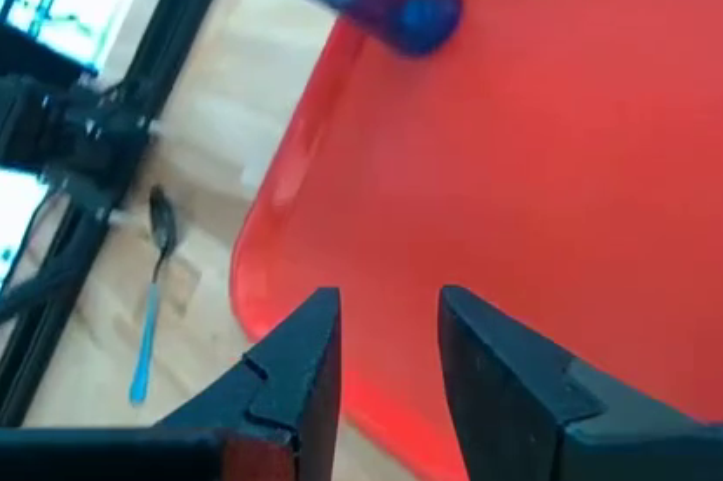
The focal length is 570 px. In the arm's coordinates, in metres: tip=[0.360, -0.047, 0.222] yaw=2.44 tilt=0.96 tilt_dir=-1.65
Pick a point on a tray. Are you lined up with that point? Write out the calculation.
Tray: pixel (615, 166)
Going straight down, the gripper lands at: (665, 381)
Offset right in the image ≈ -0.003 m
Offset up in the image ≈ 0.115 m
Image right, in the arm's axes = (cos(yaw), sin(yaw)) = (cos(2.44), sin(2.44)) = (-0.764, 0.645)
Image up, in the arm's axes = (-sin(yaw), cos(yaw)) = (-0.645, -0.764)
Move = offset right × image right + offset up × image up = -0.003 × (-0.764, 0.645) + 0.115 × (-0.645, -0.764) = (-0.072, -0.090) m
New position = tip + move = (0.360, -0.047) + (-0.072, -0.090) = (0.288, -0.137) m
Distance to move = √((-0.072)² + (-0.090)²) = 0.115 m
Lined up (within 0.02 m)? 0.115 ≥ 0.02, so no
